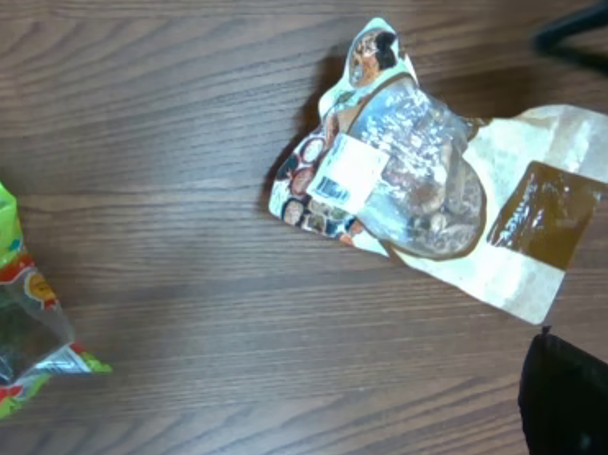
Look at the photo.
Edge to edge, how wide is the white barcode label at (x=343, y=184)?
About 4.0cm.

In this picture, how far from the camera is the snack bag at (x=449, y=192)?
About 37.3cm.

From where this photo was taken, how far away is the white barcode label at (x=343, y=184)?
About 36.6cm.

